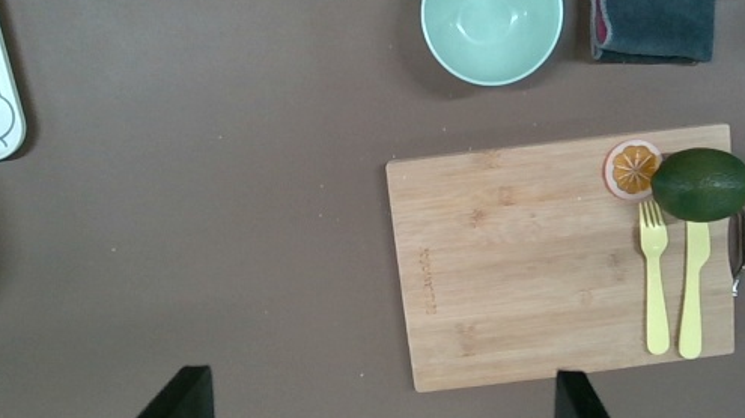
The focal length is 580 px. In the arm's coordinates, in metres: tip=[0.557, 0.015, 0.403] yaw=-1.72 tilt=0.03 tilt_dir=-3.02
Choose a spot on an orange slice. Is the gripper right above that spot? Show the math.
Orange slice: pixel (632, 161)
Spot straight below the gripper: (409, 177)
Gap right in the image ~ 0.210 m
Gap up in the image ~ 0.013 m
Image right, in the arm's axes = (cos(yaw), sin(yaw)) = (cos(-1.72), sin(-1.72)) = (-0.149, -0.989)
Image up, in the arm's axes = (-sin(yaw), cos(yaw)) = (0.989, -0.149)
Move = gap right * image right + gap up * image up = 0.210 * (-0.149, -0.989) + 0.013 * (0.989, -0.149) = (-0.018, -0.210) m
New position = tip + move = (0.557, 0.015) + (-0.018, -0.210) = (0.539, -0.195) m
Length of the move = sqrt((-0.018)**2 + (-0.210)**2) = 0.211 m
Lined up (within 0.02 m)? 0.211 >= 0.02, so no
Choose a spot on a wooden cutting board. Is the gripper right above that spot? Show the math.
Wooden cutting board: pixel (523, 263)
Spot straight below the gripper: (409, 177)
Gap right in the image ~ 0.109 m
Gap up in the image ~ -0.087 m
Image right, in the arm's axes = (cos(yaw), sin(yaw)) = (cos(-1.72), sin(-1.72)) = (-0.149, -0.989)
Image up, in the arm's axes = (-sin(yaw), cos(yaw)) = (0.989, -0.149)
Move = gap right * image right + gap up * image up = 0.109 * (-0.149, -0.989) + (-0.087) * (0.989, -0.149) = (-0.102, -0.095) m
New position = tip + move = (0.557, 0.015) + (-0.102, -0.095) = (0.455, -0.080) m
Length of the move = sqrt((-0.102)**2 + (-0.095)**2) = 0.139 m
Lined up (within 0.02 m)? 0.139 >= 0.02, so no
